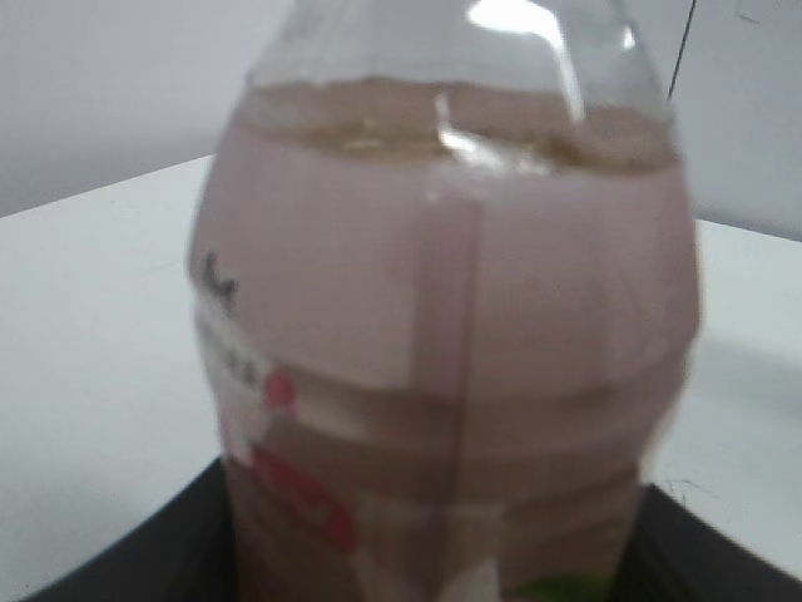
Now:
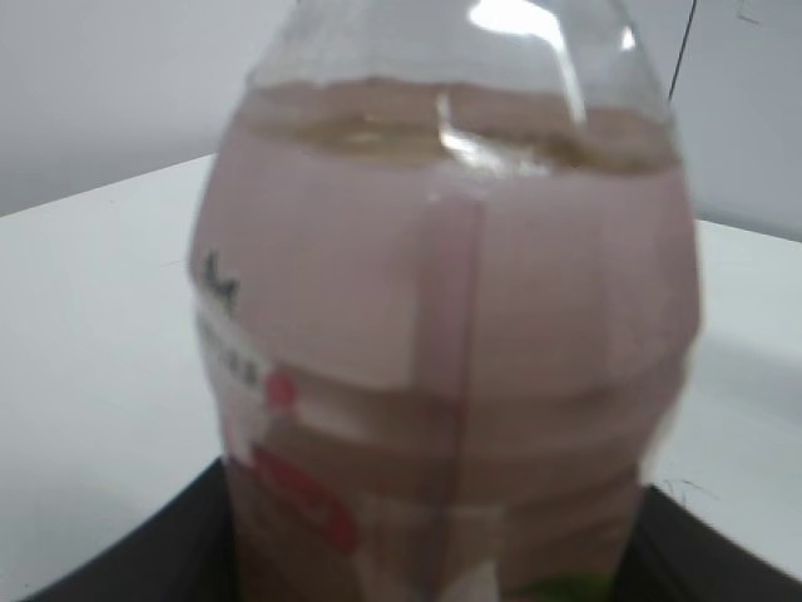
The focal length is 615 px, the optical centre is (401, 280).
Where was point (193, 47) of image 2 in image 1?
[192, 47]
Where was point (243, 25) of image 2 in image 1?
[242, 25]
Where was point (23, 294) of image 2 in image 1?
[21, 294]
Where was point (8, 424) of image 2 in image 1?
[6, 425]
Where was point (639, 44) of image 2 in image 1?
[639, 43]
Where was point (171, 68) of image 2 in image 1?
[169, 68]
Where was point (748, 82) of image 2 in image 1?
[748, 81]
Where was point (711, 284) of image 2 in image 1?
[711, 283]
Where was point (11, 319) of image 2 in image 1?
[10, 319]
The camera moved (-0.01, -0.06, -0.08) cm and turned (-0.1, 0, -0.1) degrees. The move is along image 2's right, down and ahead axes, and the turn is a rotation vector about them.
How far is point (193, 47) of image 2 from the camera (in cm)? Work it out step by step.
Match in image 1: (192, 47)
Lens distortion: small
Without the rotation = (192, 47) rotated by (0.1, 0, 0.1) degrees = (192, 45)
Disparity in y = 45 - 47 = -2 px, too small to triangulate
Estimated depth ~ 55.7 cm
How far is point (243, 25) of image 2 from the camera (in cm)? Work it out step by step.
Match in image 1: (242, 25)
Lens distortion: small
Without the rotation = (242, 25) rotated by (0.1, 0, 0.1) degrees = (242, 23)
Disparity in y = 23 - 25 = -2 px, too small to triangulate
Estimated depth ~ 58.2 cm
